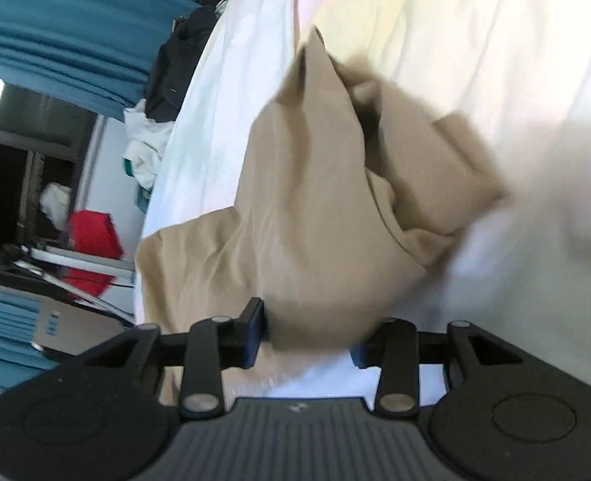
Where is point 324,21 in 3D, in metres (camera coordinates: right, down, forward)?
(0.022, -0.172, 0.222)

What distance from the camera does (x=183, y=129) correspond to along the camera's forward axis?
43.5 centimetres

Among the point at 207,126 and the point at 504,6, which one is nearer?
the point at 504,6

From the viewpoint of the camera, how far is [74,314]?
1.106 meters

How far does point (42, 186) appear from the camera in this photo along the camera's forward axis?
1717 millimetres

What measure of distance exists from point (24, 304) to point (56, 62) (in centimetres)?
130.2

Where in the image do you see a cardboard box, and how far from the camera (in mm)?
(69, 330), 1000 mm

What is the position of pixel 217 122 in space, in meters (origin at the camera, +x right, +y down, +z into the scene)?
(-0.088, -0.131, 0.350)

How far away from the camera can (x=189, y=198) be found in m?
0.373

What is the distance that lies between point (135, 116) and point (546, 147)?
4.317ft

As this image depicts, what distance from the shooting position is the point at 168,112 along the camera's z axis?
1.004 meters

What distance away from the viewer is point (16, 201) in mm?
1509

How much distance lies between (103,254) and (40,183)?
1.054 meters

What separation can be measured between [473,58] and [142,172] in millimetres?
1186

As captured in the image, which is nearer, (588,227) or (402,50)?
(588,227)

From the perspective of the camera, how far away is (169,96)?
0.982 metres

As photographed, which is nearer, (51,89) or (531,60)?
(531,60)

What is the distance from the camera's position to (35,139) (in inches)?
50.94
